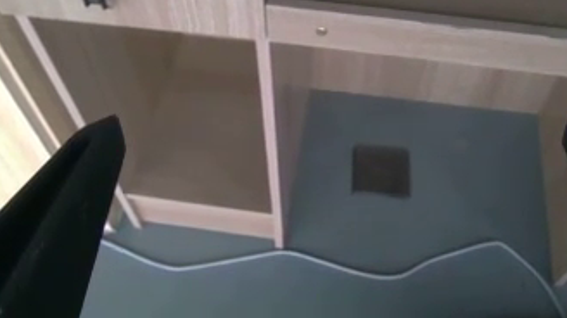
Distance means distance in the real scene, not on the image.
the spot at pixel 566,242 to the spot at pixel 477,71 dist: 0.377 m
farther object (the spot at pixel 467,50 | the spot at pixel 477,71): The spot at pixel 477,71
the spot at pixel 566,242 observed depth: 1.039 m
